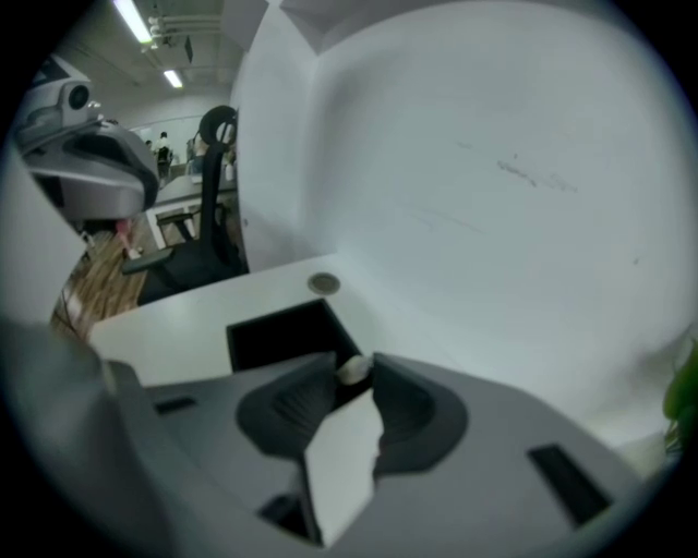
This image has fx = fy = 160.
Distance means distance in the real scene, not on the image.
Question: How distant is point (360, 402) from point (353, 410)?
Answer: approx. 1.2 cm

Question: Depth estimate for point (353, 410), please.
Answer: approx. 16.0 cm

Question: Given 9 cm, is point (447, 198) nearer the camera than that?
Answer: no

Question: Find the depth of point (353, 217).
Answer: approx. 35.4 cm

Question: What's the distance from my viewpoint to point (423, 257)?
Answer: approx. 25.0 cm

